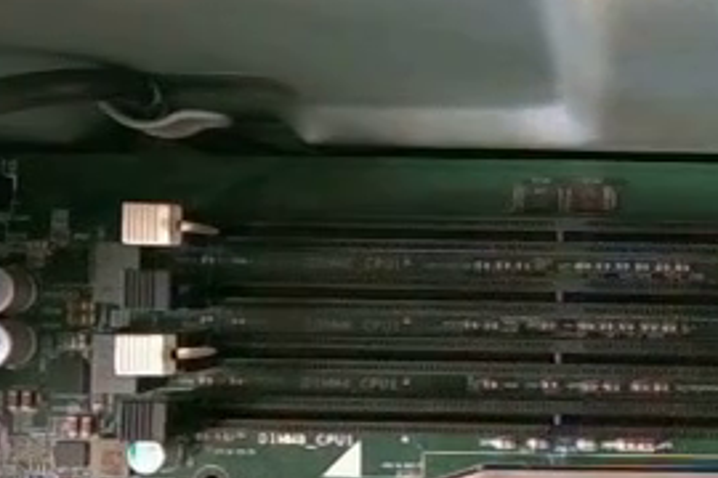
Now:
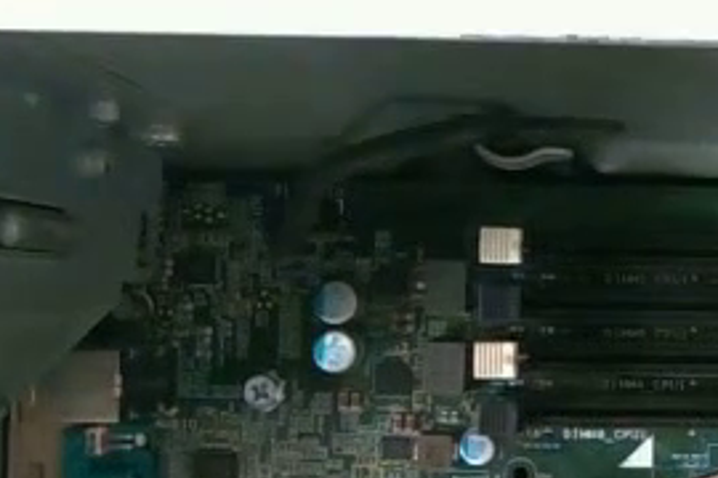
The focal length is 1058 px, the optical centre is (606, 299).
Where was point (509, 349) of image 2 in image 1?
[158, 342]
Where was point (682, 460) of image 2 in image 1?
[394, 470]
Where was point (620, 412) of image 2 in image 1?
[321, 415]
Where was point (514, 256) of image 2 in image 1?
[165, 236]
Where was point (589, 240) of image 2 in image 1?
[287, 219]
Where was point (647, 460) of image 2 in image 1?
[354, 469]
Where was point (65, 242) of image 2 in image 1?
out of view
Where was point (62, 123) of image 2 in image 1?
out of view
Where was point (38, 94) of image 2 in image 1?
out of view
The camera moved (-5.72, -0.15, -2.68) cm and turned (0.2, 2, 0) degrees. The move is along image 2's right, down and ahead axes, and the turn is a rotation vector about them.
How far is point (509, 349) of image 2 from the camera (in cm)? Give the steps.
Same point in image 1: (158, 342)
Lens distortion: small
Corrected for the turn = (158, 342) rotated by (-0.2, -2, 0) degrees = (114, 346)
Shift in x = 114 - 509 = -395 px
Pixels from centre = 114 - 606 = -492 px
Depth = (focal length * move right - pixels from centre * move ahead) / shift = (1058 * (-5.72) - (-492) * (-2.68)) / (-395) = (-6051.76 - 1318.56) / (-395) = -7370.32 / (-395) = 18.7 cm
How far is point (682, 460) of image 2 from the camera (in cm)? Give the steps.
Same point in image 1: (394, 470)
Lens distortion: small
Corrected for the turn = (394, 470) rotated by (-0.2, -2, 0) degrees = (355, 475)
Shift in x = 355 - 682 = -327 px
Pixels from centre = 355 - 606 = -251 px
Depth = (focal length * move right - pixels from centre * move ahead) / shift = (1058 * (-5.72) - (-251) * (-2.68)) / (-327) = (-6051.76 - 672.68) / (-327) = -6724.44 / (-327) = 20.6 cm
